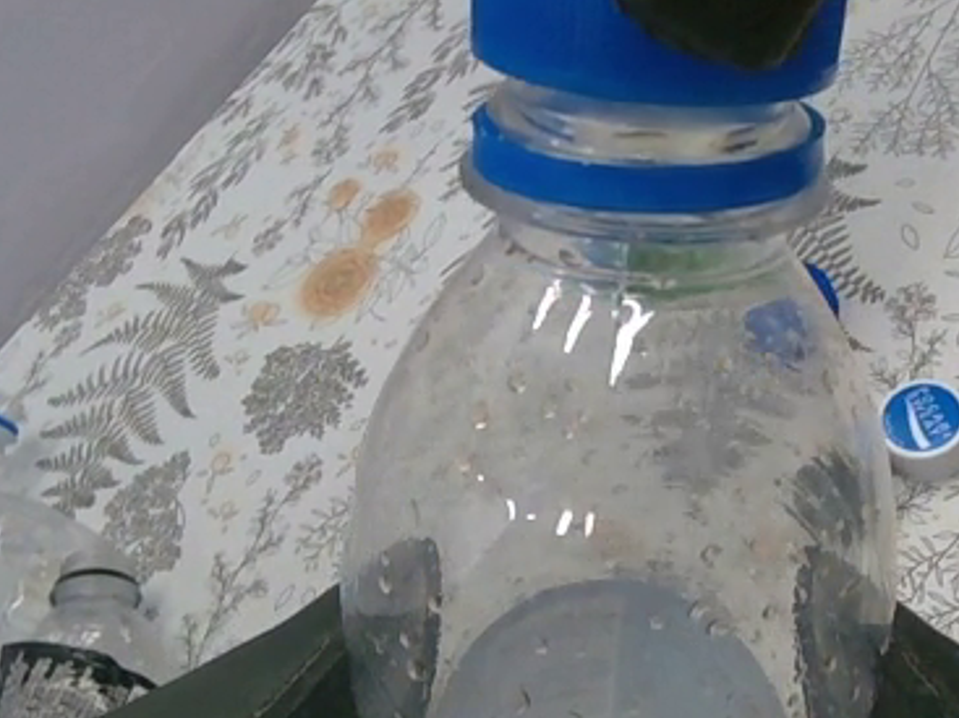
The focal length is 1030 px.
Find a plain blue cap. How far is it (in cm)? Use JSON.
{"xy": [550, 19], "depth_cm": 7.5}
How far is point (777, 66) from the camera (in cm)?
7.7
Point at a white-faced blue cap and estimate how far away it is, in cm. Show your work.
Location: (926, 416)
Opposite edges: (918, 383), (942, 479)
Apparent size = √((942 - 918)² + (479 - 383)²) = 99 px
Real size ≈ 3.1 cm
Depth = focal length × real size / apparent size = 1030 × 3.1 / 99 = 32.3 cm
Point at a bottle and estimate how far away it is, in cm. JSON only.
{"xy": [617, 565], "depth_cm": 9.0}
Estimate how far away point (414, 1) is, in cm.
57.0
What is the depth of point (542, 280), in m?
0.089
